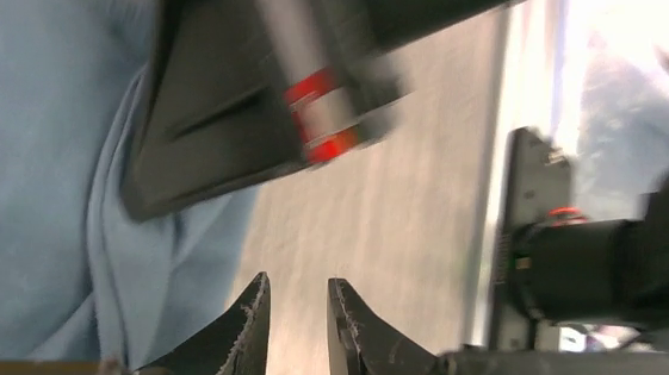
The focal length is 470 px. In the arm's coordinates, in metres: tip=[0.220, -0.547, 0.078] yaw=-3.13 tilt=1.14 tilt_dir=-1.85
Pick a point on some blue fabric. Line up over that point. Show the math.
Blue fabric: at (43, 272)
Where the gripper would land: (227, 290)
Offset right in the picture ≈ -0.069 m
Offset up in the picture ≈ 0.005 m
Picture right, in the arm's axes = (cos(yaw), sin(yaw)) = (cos(-3.13), sin(-3.13)) = (-1.000, -0.012)
Picture up, in the arm's axes = (-sin(yaw), cos(yaw)) = (0.012, -1.000)
Move = offset right * picture right + offset up * picture up = -0.069 * (-1.000, -0.012) + 0.005 * (0.012, -1.000) = (0.069, -0.004) m
Target = tip + move = (0.220, -0.547) + (0.069, -0.004) = (0.289, -0.551) m
Length of the move = sqrt(0.069^2 + (-0.004)^2) = 0.069 m
Lined up to begin with (within 0.02 m)? 0.069 >= 0.02, so no
